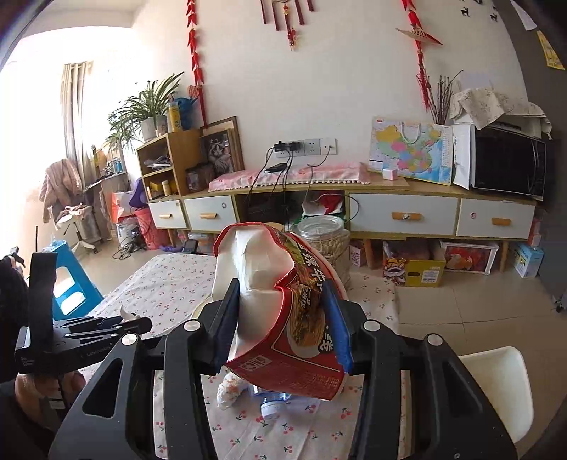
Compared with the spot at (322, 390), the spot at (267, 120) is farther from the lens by 102 cm.
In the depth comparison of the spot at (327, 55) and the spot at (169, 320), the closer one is the spot at (169, 320).
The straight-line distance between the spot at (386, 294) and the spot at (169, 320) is 46 cm.
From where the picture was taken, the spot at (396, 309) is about 36 cm away.
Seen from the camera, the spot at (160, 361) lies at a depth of 6 cm.
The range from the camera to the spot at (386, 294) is 40 cm.
